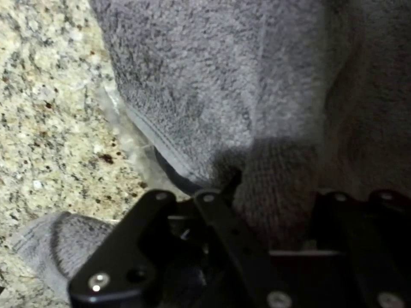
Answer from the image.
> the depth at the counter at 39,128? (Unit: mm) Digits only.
279
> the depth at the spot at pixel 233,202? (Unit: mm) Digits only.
125
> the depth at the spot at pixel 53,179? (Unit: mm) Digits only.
300
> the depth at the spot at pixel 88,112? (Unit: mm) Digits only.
273
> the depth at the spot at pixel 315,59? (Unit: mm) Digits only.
112
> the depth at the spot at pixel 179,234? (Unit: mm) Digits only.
109
